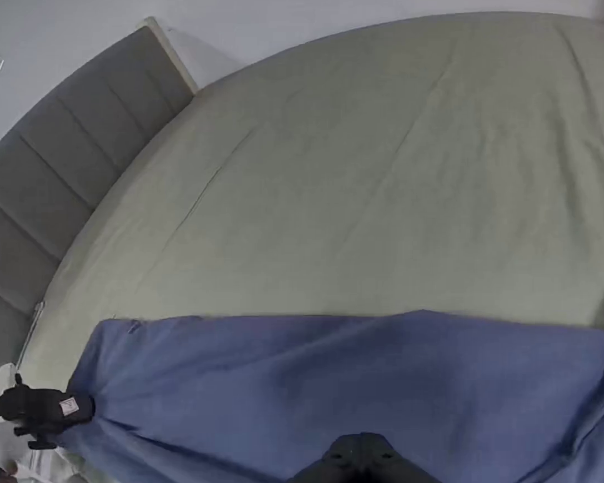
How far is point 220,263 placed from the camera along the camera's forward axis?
320mm

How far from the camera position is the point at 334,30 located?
89.5cm

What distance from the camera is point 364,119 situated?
390mm

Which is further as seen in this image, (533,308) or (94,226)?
(94,226)

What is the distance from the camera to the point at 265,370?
20.8cm

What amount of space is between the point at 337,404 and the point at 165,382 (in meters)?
0.164

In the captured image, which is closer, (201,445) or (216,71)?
(201,445)

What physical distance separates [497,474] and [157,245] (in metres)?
0.442

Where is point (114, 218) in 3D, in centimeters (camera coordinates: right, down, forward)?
(-39.2, -6.4, 60.0)

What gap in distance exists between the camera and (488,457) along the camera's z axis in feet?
0.371

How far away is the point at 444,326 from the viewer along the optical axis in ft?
0.571

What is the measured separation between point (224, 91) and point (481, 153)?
0.818m

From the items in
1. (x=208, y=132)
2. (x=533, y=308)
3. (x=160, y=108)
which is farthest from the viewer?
(x=160, y=108)

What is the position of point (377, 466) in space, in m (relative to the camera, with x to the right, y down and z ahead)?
(0.018, 0.058, 0.066)

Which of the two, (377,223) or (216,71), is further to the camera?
(216,71)

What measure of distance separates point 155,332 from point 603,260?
38.9 cm

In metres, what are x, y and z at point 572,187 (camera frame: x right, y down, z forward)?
(0.219, -0.059, 0.197)

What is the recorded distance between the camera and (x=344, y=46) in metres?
0.712

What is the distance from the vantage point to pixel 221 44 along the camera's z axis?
1020 millimetres

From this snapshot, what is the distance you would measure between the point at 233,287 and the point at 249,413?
0.124m

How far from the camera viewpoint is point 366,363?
180 millimetres

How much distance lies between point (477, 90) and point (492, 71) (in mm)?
78

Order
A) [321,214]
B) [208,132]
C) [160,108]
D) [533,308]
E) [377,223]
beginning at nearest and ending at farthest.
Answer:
[533,308], [377,223], [321,214], [208,132], [160,108]
